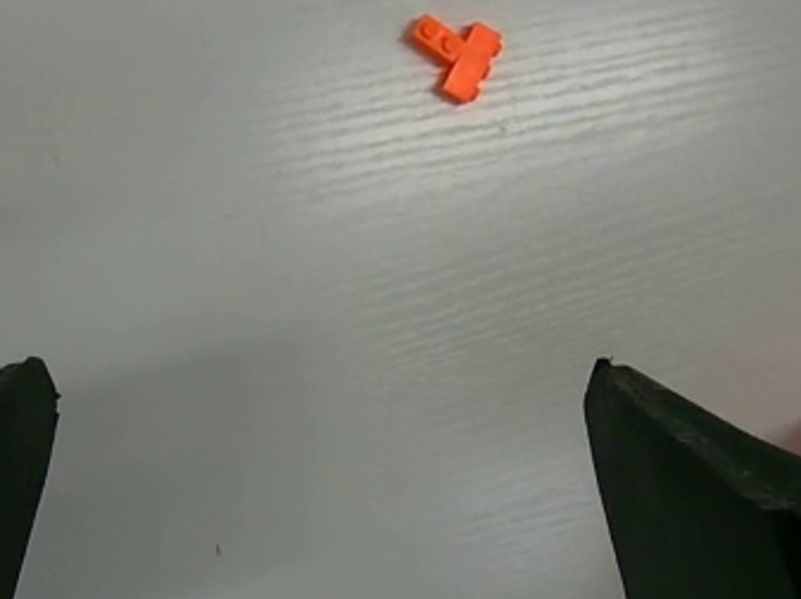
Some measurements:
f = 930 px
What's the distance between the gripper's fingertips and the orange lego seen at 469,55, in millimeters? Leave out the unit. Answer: 170
